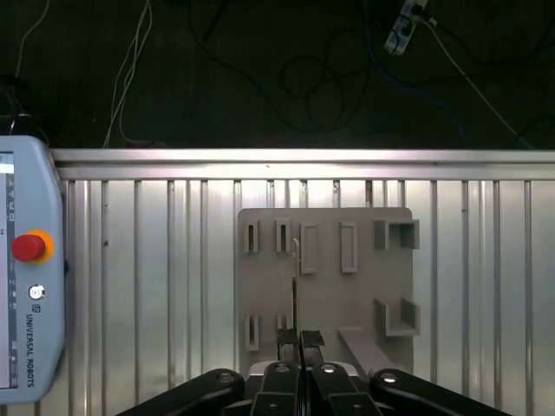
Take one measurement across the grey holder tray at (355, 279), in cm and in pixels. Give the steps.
Real size ~ 20.6 cm
Edges: (238, 292), (411, 290)
Apparent size = sqrt((411 - 238)**2 + (292 - 290)**2) = 173 px
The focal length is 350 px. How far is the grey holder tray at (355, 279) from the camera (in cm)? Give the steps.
Distance = focal length * real size / apparent size = 350 * 20.6 / 173 = 41.7 cm
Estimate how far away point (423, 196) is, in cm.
41.9
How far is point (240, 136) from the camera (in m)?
1.242
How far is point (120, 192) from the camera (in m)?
0.411
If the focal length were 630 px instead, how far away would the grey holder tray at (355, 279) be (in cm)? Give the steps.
Distance = focal length * real size / apparent size = 630 * 20.6 / 173 = 75.0 cm
